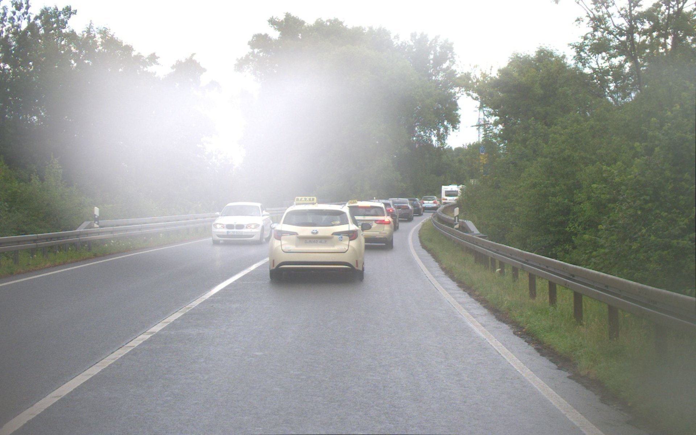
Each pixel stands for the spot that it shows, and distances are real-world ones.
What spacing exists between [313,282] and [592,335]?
10095 mm

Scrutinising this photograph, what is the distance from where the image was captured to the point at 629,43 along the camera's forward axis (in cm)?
3812

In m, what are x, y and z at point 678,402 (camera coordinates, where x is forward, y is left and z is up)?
(9.22, -2.47, -1.40)

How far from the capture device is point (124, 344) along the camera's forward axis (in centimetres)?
1284

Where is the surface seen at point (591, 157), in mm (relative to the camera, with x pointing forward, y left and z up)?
(24518, -4845, 1096)

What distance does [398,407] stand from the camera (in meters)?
9.28

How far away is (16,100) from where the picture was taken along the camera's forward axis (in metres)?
47.5

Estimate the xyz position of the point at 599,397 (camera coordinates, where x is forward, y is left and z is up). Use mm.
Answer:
(9740, -1988, -1433)

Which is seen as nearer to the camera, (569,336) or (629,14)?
(569,336)

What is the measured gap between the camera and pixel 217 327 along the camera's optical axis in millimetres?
14682

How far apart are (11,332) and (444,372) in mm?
5714

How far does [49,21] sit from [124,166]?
7275mm

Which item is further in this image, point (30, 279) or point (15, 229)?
point (15, 229)

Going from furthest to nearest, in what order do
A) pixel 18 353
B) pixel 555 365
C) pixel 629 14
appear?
pixel 629 14
pixel 18 353
pixel 555 365

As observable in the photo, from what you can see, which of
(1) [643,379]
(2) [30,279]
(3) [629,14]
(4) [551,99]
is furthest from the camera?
(4) [551,99]

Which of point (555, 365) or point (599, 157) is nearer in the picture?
point (555, 365)

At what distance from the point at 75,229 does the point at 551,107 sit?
2123 centimetres

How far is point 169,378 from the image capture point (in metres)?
10.5

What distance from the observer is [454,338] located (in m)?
13.8

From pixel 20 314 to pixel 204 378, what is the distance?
6.43m

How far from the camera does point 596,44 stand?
37.7 metres

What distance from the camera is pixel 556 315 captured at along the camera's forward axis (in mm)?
15768

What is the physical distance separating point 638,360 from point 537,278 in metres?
10.4
